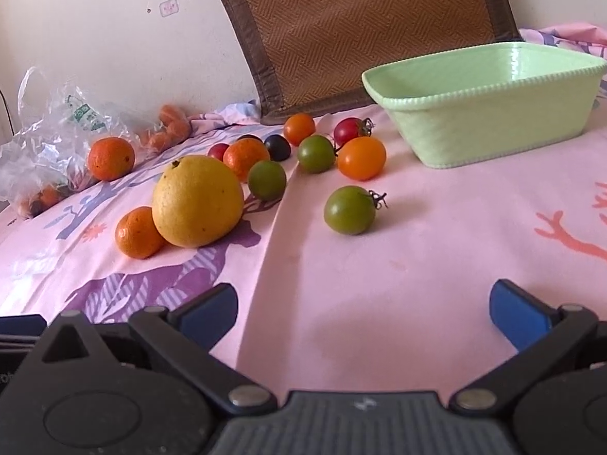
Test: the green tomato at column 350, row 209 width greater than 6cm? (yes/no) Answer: no
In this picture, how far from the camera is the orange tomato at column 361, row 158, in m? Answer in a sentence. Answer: In camera coordinates, the orange tomato at column 361, row 158 has a depth of 0.256m.
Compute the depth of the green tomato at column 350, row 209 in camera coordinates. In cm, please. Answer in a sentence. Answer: In camera coordinates, the green tomato at column 350, row 209 has a depth of 20.2cm.
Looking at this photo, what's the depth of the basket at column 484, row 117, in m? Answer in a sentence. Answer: The z-distance from the camera to the basket at column 484, row 117 is 0.222m.
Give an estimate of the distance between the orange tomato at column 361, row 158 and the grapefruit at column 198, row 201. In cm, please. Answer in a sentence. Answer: The vector from the orange tomato at column 361, row 158 to the grapefruit at column 198, row 201 has a length of 10.9cm.
